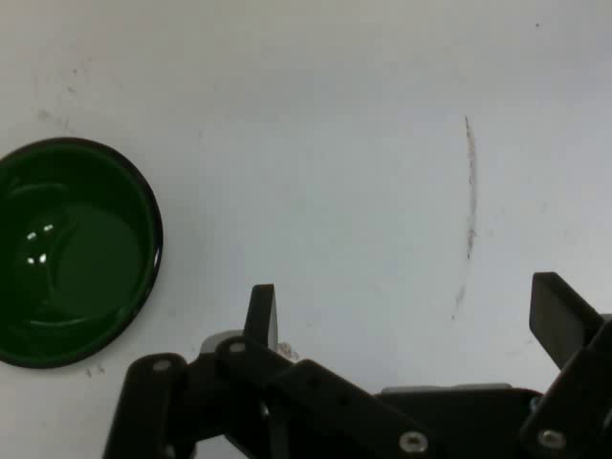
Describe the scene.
A green bowl with a dark rim sits at the left on a white surface that has some dark scuff marks. The black fingers of a gripper reach in from the bottom of the view, and the area between them looks empty.
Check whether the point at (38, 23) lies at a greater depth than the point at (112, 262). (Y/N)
Y
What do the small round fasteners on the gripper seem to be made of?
They seem to be made of metal.
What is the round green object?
It is a green bowl with a dark rim.
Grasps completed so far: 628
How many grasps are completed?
628 grasps
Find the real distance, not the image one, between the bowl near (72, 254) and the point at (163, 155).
9.1 cm
